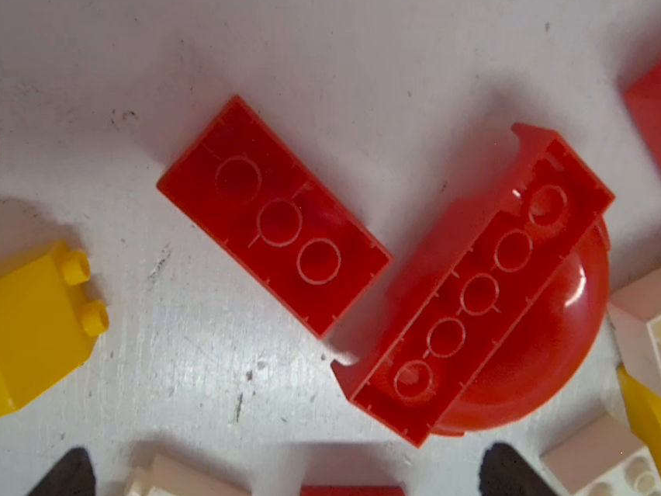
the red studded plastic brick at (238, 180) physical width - 3.0 cm
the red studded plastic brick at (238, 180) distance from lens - 14.2 cm
